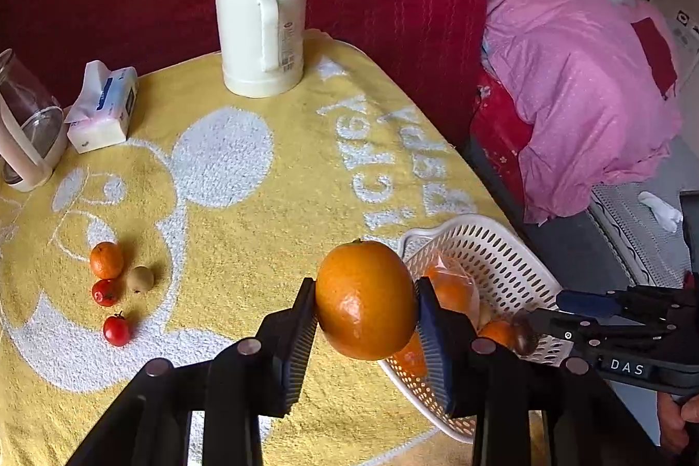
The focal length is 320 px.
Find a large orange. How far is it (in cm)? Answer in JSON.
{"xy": [363, 303], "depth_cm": 9.9}
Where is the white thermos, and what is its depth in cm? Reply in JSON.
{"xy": [261, 14], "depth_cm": 29.7}
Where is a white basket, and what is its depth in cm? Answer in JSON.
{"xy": [451, 222], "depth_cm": 26.8}
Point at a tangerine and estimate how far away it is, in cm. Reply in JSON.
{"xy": [107, 260], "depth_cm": 23.5}
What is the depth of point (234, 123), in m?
0.384
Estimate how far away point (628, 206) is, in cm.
88.8
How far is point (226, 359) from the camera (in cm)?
7.2
